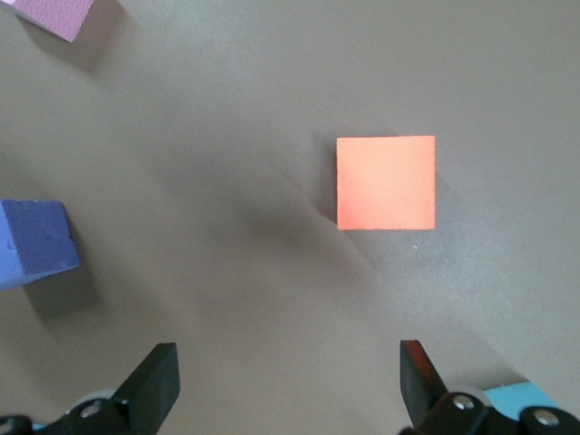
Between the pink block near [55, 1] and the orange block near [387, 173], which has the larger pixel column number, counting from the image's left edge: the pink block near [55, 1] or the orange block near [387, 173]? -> the orange block
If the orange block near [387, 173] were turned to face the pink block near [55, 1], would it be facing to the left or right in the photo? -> left
